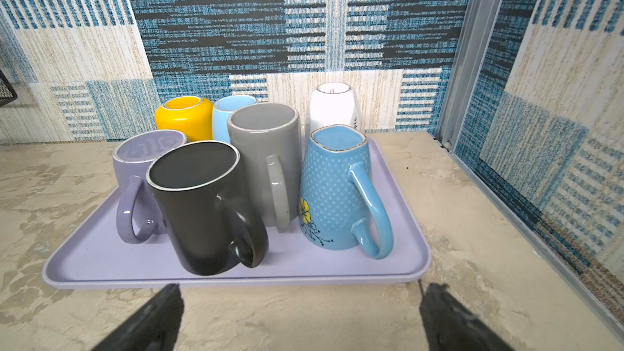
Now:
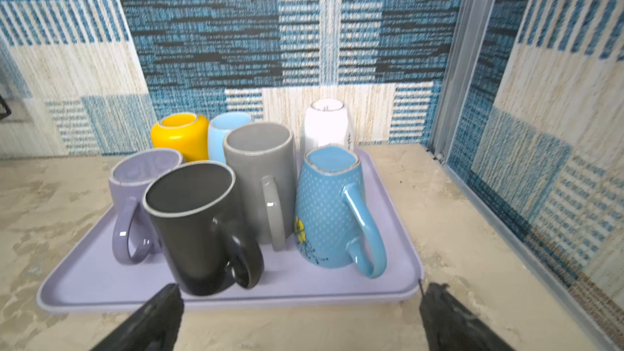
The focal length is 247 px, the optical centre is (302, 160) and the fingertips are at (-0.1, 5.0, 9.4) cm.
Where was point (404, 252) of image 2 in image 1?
[411, 235]
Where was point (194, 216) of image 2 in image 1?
[198, 191]
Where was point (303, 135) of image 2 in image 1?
[308, 120]
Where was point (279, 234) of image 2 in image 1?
[284, 215]
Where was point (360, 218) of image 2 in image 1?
[367, 198]
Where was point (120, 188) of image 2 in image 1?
[124, 166]
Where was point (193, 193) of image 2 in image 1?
[197, 169]
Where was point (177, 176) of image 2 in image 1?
[180, 153]
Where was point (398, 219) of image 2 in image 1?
[405, 204]
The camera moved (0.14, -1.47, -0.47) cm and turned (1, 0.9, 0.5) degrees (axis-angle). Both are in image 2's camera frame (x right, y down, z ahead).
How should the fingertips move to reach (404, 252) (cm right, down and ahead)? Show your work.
Same point in image 1: (411, 235)
Lens distortion: small, but non-square pixels can throw off triangulation
Depth ≈ 27.9 cm
Right of the camera ≈ 11.6 cm
Down from the camera ≈ 9.7 cm
From the fingertips = (right, down, depth) - fingertips = (11.6, 9.7, 27.9) - (-0.1, 5.0, 9.4) = (11.7, 4.7, 18.5) cm
Between the fingers? no
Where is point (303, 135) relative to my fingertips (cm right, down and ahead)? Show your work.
Same point in image 1: (308, 120)
Lens distortion: small, but non-square pixels can throw off triangulation
Depth ≈ 34.6 cm
Right of the camera ≈ 0.1 cm
Down from the camera ≈ -3.3 cm
From the fingertips = (right, down, depth) - fingertips = (0.1, -3.3, 34.6) - (-0.1, 5.0, 9.4) = (0.2, -8.3, 25.2) cm
Between the fingers? no
